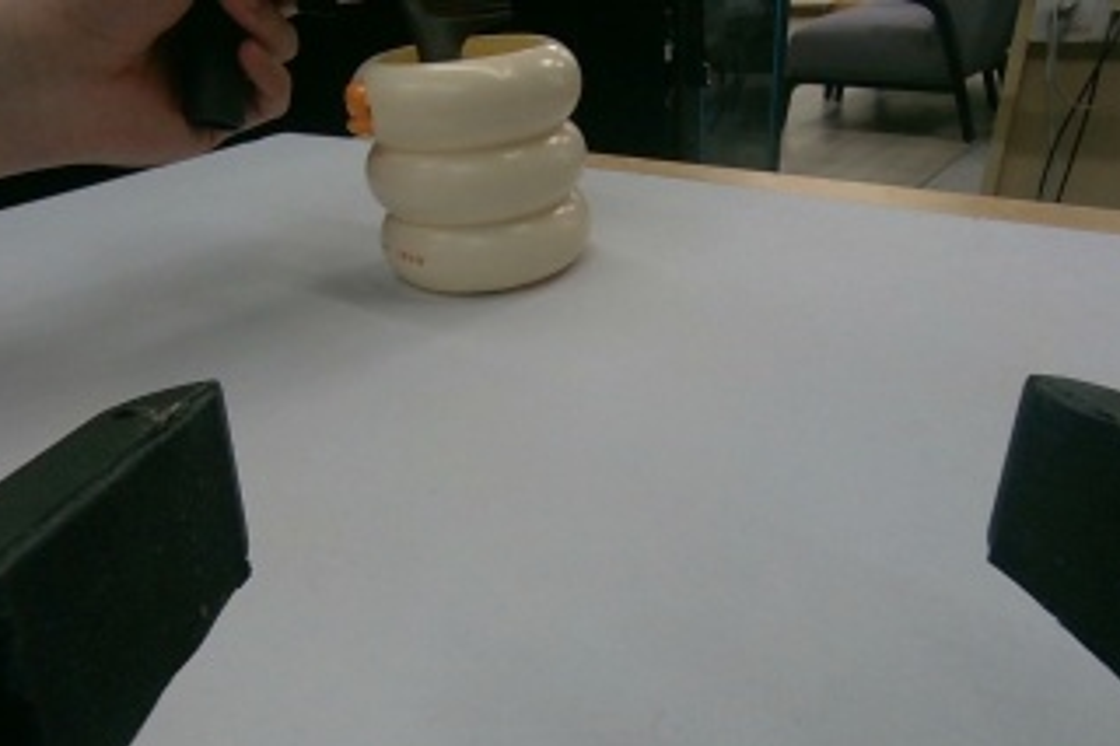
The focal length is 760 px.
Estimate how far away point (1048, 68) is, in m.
1.26
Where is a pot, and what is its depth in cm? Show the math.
Position in the image: (477, 166)
Edge pixels: (461, 62), (487, 292)
Span in the image = sqrt((487 - 461)^2 + (292 - 62)^2) = 231 px
Real span ≈ 9.5 cm
Distance from the camera = focal length * real span / span in the image = 760 * 9.5 / 231 = 31.3 cm
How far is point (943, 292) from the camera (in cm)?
31.6
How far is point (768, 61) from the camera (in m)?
1.95
